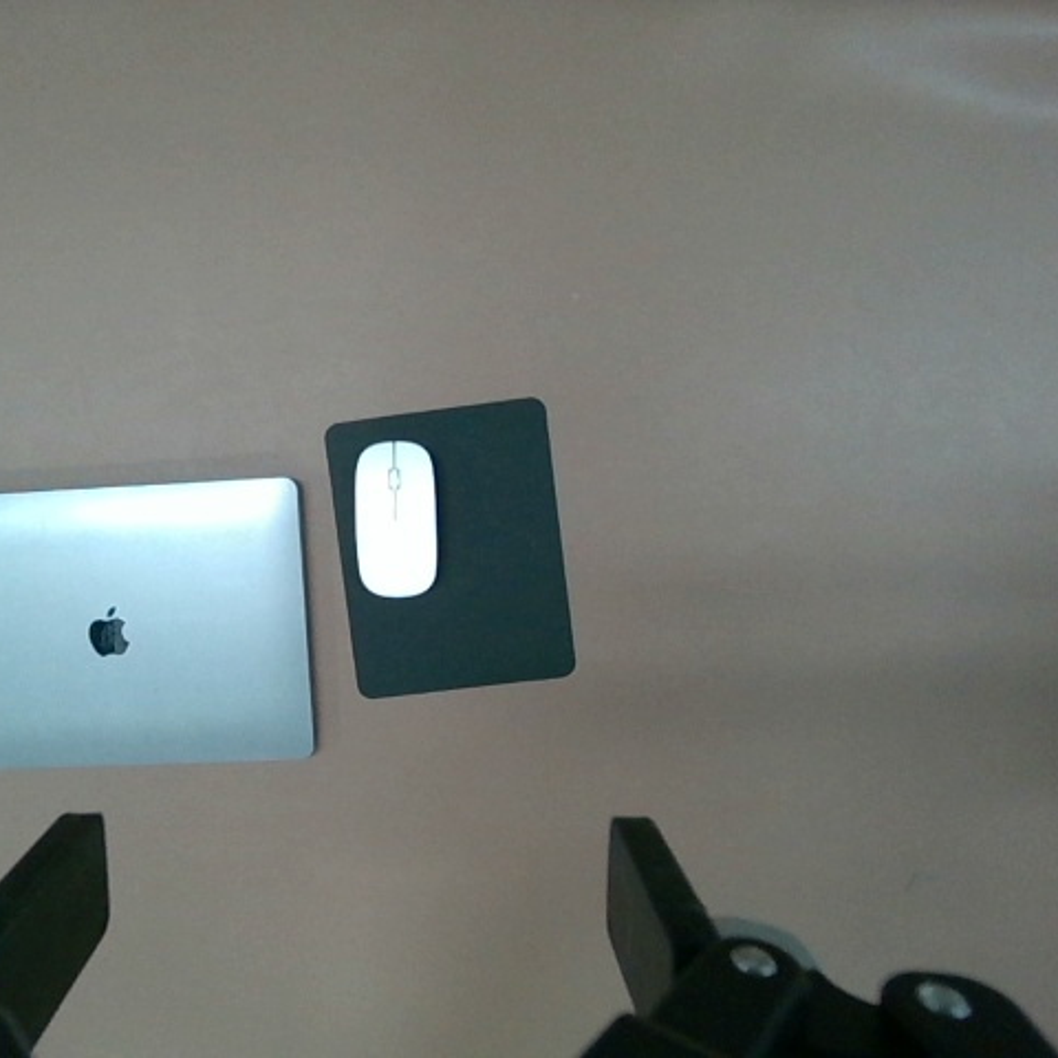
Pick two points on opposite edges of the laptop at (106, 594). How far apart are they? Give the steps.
Physical size ≈ 20.9 cm
Edge pixels: (101, 490), (116, 763)
Size in pixels = √((116 - 101)² + (763 - 490)²) = 273 px
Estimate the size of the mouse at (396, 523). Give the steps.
Physical size ≈ 11.5 cm
Edge pixels: (396, 441), (396, 598)
Size in pixels = 598 - 441 = 157 px
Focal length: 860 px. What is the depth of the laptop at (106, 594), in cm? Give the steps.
Depth = focal length × physical size / size in pixels = 860 × 20.9 / 273 = 65.8 cm
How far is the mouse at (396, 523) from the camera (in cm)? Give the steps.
Depth = focal length × physical size / size in pixels = 860 × 11.5 / 157 = 63.0 cm
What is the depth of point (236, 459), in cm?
64.1
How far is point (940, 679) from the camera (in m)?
0.629
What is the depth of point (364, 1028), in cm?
66.6
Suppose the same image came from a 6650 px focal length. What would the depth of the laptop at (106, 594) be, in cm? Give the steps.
Depth = focal length × physical size / size in pixels = 6650 × 20.9 / 273 = 509.1 cm
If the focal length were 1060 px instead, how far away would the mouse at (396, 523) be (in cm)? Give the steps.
Depth = focal length × physical size / size in pixels = 1060 × 11.5 / 157 = 77.6 cm
